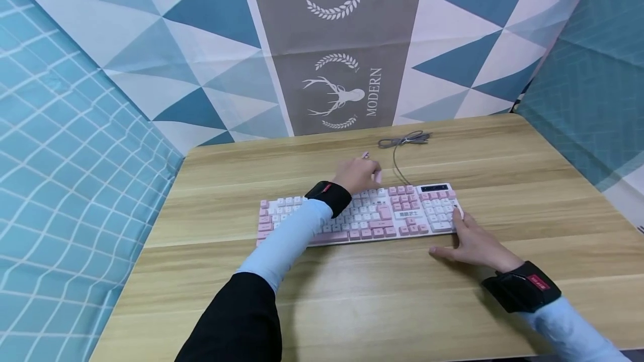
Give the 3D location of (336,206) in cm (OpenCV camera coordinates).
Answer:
(1.5, 4.9, 40.5)

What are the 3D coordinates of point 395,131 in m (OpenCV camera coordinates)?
(0.200, -0.159, 0.681)

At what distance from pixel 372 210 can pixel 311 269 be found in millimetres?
182

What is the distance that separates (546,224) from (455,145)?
10.77 inches

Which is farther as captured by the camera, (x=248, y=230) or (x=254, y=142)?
(x=254, y=142)

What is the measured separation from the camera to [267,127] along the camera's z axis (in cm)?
68.5

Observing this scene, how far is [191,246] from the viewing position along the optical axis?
1.643ft

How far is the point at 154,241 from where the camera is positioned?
0.517 meters

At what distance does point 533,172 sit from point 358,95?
460 millimetres

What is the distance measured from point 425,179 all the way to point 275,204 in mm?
359

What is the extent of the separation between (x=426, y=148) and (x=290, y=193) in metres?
0.384

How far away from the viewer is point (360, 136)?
68.2 cm

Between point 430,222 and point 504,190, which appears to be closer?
point 430,222

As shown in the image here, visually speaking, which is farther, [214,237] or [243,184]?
[243,184]

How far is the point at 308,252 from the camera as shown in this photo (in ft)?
1.530

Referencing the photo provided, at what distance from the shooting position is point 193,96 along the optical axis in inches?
23.15

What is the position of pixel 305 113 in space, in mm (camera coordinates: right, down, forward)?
(-62, -208, 655)

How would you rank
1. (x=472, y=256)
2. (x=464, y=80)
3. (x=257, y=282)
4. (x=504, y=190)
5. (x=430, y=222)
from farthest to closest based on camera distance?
(x=464, y=80) → (x=504, y=190) → (x=430, y=222) → (x=472, y=256) → (x=257, y=282)

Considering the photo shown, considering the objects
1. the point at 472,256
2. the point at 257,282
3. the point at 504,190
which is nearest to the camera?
the point at 257,282

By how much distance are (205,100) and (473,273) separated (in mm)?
735

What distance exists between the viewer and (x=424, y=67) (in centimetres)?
54.8

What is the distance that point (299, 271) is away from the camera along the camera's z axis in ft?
1.479

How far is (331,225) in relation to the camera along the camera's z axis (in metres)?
0.482
